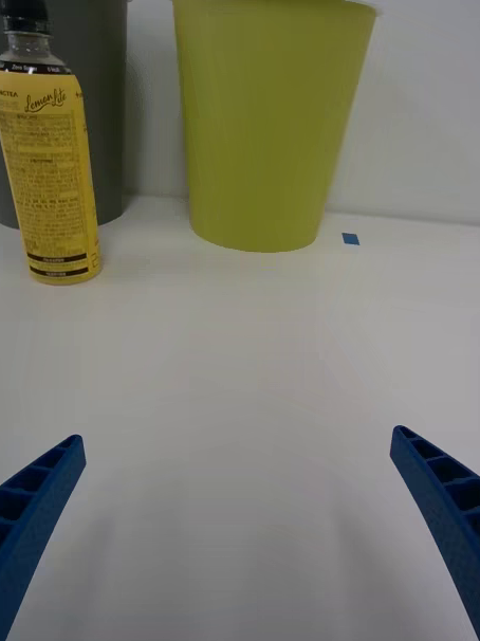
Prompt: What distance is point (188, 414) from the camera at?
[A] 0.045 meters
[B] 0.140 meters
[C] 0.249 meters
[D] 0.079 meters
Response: [C]

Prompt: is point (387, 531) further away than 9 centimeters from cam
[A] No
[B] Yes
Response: [B]

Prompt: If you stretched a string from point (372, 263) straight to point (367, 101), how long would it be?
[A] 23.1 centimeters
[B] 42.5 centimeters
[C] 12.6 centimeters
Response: [A]

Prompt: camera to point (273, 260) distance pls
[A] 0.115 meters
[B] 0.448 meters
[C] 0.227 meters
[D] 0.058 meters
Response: [B]

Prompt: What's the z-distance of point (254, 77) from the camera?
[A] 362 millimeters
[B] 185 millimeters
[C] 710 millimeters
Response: [A]

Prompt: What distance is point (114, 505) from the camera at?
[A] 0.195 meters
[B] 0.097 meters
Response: [A]

